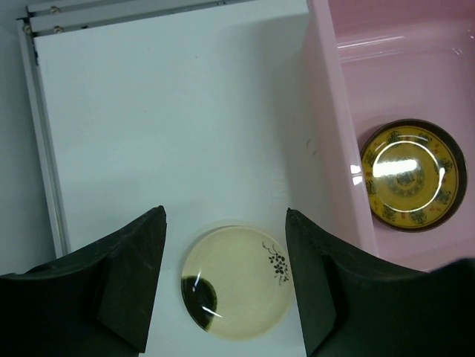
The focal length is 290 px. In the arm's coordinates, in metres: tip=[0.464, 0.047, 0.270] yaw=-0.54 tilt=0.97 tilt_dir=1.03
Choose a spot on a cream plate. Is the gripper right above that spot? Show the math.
Cream plate: at (236, 278)
Going straight down, the gripper lands at: (234, 210)
Gap right in the picture ~ 0.002 m
Gap up in the picture ~ -0.092 m
Picture right, in the arm's axes = (cos(yaw), sin(yaw)) = (cos(-0.54), sin(-0.54)) = (0.858, -0.514)
Picture up, in the arm's axes = (-sin(yaw), cos(yaw)) = (0.514, 0.858)
Move = gap right * picture right + gap up * picture up = 0.002 * (0.858, -0.514) + (-0.092) * (0.514, 0.858) = (-0.046, -0.080) m
New position = tip + move = (0.464, 0.047) + (-0.046, -0.080) = (0.418, -0.033) m
Distance to move = sqrt((-0.046)**2 + (-0.080)**2) = 0.092 m
Lined up (within 0.02 m)? 0.092 >= 0.02, so no
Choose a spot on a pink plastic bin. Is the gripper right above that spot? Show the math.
Pink plastic bin: at (399, 56)
Going straight down, the gripper lands at: (234, 210)
Gap right in the picture ~ 0.238 m
Gap up in the picture ~ 0.216 m
Picture right, in the arm's axes = (cos(yaw), sin(yaw)) = (cos(-0.54), sin(-0.54)) = (0.858, -0.514)
Picture up, in the arm's axes = (-sin(yaw), cos(yaw)) = (0.514, 0.858)
Move = gap right * picture right + gap up * picture up = 0.238 * (0.858, -0.514) + 0.216 * (0.514, 0.858) = (0.315, 0.063) m
New position = tip + move = (0.464, 0.047) + (0.315, 0.063) = (0.779, 0.110) m
Distance to move = sqrt(0.315**2 + 0.063**2) = 0.321 m
Lined up (within 0.02 m)? 0.321 >= 0.02, so no
